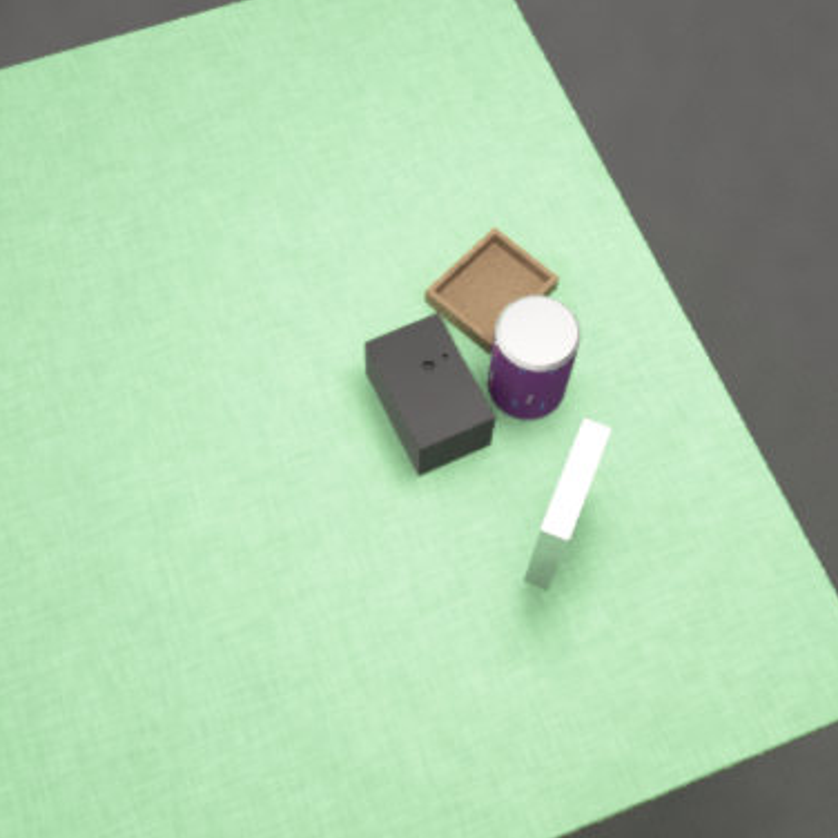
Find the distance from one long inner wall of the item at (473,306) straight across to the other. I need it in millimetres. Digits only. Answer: 72
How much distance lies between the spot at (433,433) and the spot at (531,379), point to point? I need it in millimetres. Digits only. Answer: 97
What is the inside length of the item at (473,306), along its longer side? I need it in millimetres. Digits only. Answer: 88
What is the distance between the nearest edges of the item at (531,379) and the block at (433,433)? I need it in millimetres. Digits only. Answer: 20
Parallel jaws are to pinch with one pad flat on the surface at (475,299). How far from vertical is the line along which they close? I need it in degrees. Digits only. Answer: 0
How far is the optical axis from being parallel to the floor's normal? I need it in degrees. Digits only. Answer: 24
